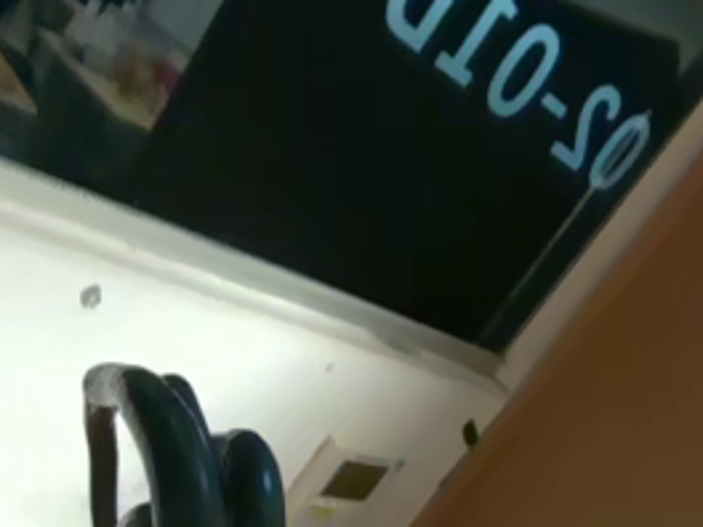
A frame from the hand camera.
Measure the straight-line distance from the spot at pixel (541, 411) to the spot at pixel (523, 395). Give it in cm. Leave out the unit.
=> 3.3
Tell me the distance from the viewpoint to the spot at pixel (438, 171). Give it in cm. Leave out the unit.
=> 86.0
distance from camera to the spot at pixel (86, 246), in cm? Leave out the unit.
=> 62.9
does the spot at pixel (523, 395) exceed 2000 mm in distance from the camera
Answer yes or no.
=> No.
